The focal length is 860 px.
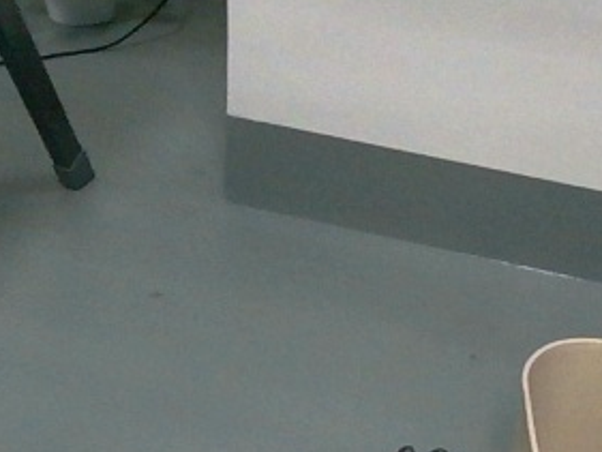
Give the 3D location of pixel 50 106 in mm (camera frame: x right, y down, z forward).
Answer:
(-300, -142, 1056)

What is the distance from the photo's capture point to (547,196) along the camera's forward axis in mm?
983

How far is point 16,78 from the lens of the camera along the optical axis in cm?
101.2

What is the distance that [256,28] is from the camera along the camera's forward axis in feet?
3.290

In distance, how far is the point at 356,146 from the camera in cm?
103.7

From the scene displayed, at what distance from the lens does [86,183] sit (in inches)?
46.55

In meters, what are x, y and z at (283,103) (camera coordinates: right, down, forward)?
(-0.019, -0.143, 1.039)

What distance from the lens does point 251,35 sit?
1.009m

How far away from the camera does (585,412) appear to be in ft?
1.799

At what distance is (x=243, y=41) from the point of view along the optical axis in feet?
3.331

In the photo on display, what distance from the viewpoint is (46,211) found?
1.117 meters
